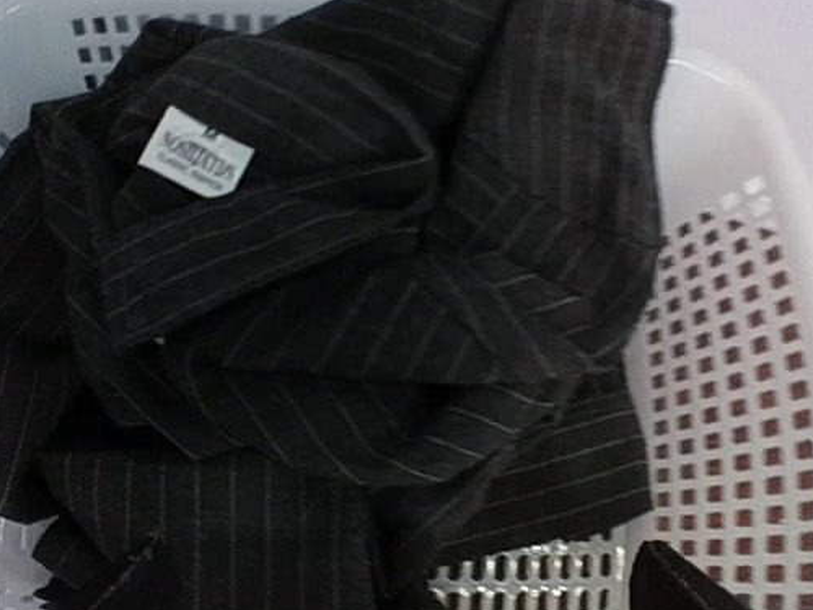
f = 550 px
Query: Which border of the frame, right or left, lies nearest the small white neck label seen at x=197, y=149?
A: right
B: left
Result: B
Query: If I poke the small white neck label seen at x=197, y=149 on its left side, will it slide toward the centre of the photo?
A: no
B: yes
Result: B
